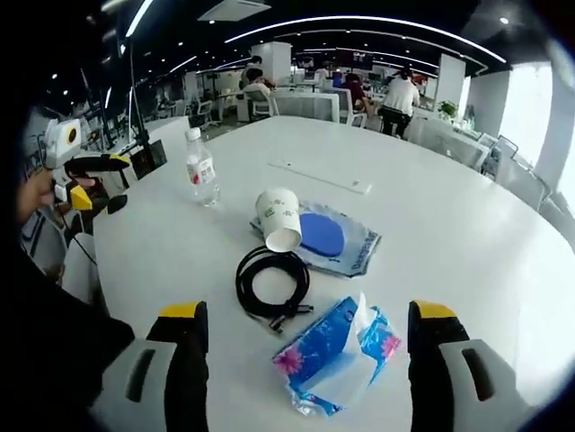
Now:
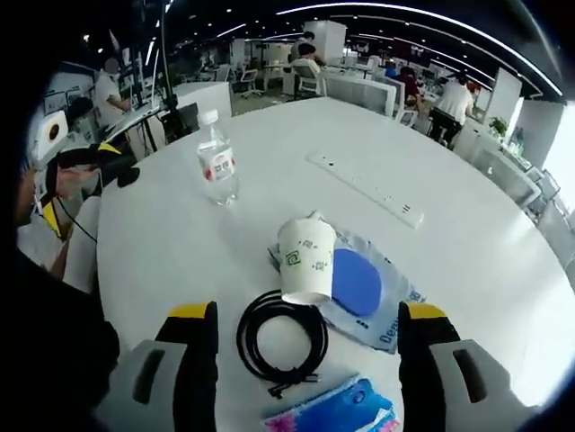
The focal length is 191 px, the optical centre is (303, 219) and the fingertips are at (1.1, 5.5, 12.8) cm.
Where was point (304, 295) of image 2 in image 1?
[281, 234]
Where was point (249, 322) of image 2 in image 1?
[244, 274]
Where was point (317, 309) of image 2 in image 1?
[296, 255]
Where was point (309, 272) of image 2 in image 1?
[282, 217]
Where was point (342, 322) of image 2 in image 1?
[317, 261]
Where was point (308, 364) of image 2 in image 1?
[297, 296]
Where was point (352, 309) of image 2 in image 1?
[323, 251]
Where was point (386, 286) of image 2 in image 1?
[347, 232]
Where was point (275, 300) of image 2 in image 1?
[262, 254]
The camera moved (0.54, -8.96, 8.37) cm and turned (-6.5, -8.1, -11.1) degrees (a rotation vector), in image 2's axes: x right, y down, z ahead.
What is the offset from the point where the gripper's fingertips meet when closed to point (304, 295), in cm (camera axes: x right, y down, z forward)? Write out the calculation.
Match in image 1: (281, 234)
Lens distortion: small
With the camera's turn undone = (281, 234) rotated by (6.5, 8.1, 11.1) degrees = (308, 210)
Parallax in y = 210 - 295 = -85 px
Pixels from centre = 210 - 219 = -9 px
Depth = (focal length * move down - pixels from centre * move ahead) / parallax = (191 * (-8.96) - (-9) * 8.37) / (-85) = (-1711.36 - (-75.33)) / (-85) = -1636.03 / (-85) = 19.2 cm
Right of the camera ≈ 0.1 cm
Down from the camera ≈ 8.1 cm
Offset = (right, down, depth) - fingertips = (0.1, 8.1, 19.2) - (1.1, 5.5, 12.8) = (-1.0, 2.6, 6.4) cm
Between the fingers? no
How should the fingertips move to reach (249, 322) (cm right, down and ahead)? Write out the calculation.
Match in image 1: (244, 274)
Lens distortion: too large to triangulate
Depth ≈ 20.3 cm
Right of the camera ≈ -6.6 cm
Down from the camera ≈ 12.6 cm
Offset = (right, down, depth) - fingertips = (-6.6, 12.6, 20.3) - (1.1, 5.5, 12.8) = (-7.7, 7.1, 7.5) cm
Between the fingers? no
